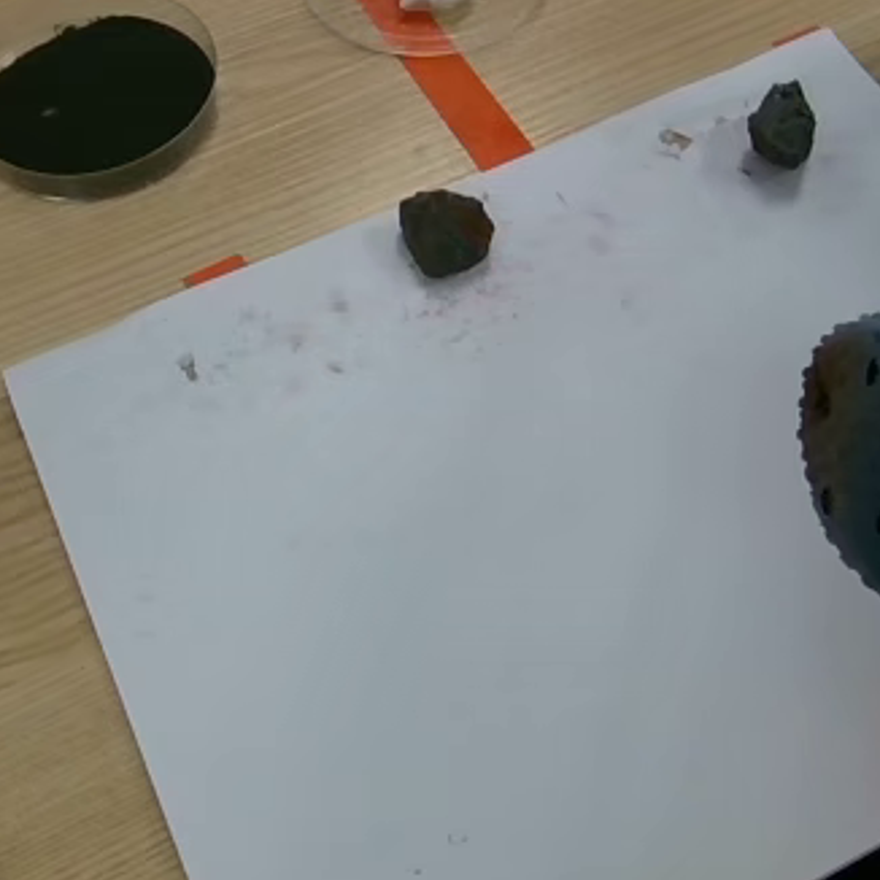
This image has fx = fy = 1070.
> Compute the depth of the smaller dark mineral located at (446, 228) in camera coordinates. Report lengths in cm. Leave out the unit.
31.0
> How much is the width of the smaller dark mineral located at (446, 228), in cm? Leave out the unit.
2.6
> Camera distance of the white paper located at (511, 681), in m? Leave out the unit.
0.258
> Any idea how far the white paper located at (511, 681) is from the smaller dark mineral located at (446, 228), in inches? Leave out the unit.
5.1
